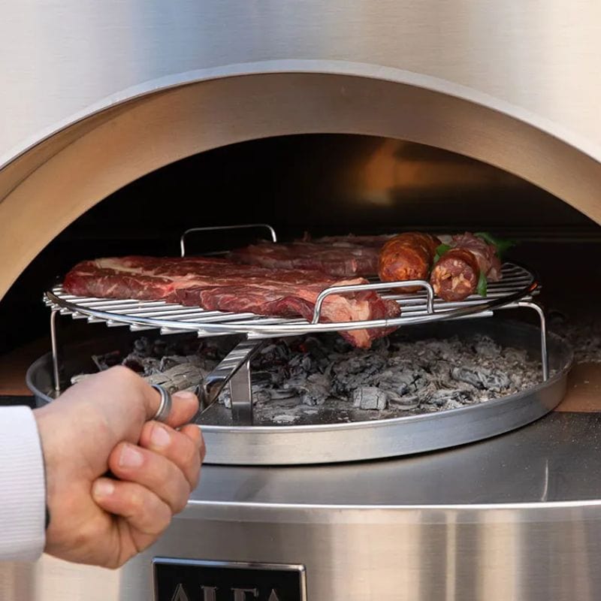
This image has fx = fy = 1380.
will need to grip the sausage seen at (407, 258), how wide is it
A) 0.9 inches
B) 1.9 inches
B)
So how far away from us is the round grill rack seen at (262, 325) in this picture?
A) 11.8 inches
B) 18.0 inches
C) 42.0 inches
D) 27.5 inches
C)
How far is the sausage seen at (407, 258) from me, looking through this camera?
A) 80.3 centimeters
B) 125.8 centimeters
B)
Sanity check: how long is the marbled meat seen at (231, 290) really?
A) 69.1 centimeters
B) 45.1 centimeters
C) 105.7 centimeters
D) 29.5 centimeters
D)
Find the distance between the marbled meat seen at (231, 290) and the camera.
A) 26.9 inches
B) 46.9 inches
B)
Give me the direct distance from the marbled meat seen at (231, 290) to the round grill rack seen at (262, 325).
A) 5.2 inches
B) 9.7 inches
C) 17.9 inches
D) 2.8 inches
A)
